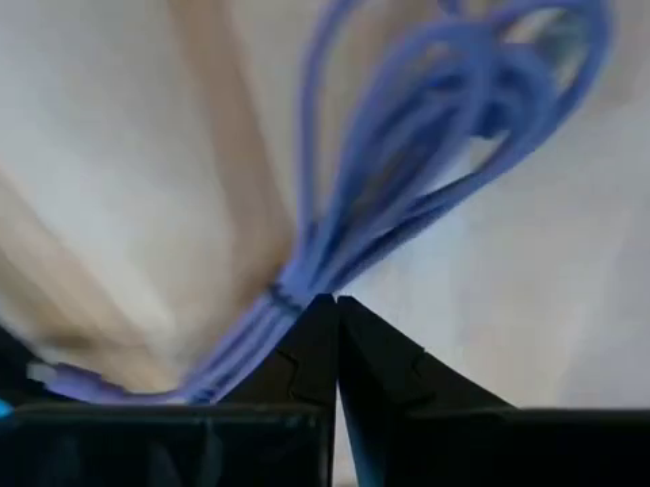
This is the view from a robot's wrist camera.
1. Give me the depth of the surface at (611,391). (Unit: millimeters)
180mm
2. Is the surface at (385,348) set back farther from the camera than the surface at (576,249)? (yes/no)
no
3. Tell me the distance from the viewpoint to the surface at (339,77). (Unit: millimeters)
83mm
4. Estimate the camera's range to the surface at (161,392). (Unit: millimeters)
158mm
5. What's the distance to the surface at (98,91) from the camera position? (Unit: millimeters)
81mm
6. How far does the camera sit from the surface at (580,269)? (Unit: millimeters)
126mm
